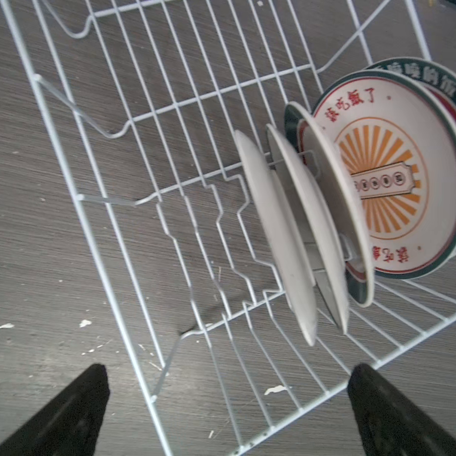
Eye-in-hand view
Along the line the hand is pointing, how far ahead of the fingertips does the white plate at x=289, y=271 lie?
6cm

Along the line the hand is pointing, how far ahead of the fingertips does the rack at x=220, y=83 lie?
29cm

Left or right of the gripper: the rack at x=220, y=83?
left

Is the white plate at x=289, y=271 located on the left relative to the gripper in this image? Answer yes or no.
no

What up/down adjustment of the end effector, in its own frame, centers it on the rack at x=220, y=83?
up by 10cm

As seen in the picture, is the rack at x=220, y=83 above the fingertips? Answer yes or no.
yes

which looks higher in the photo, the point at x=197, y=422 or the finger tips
the finger tips

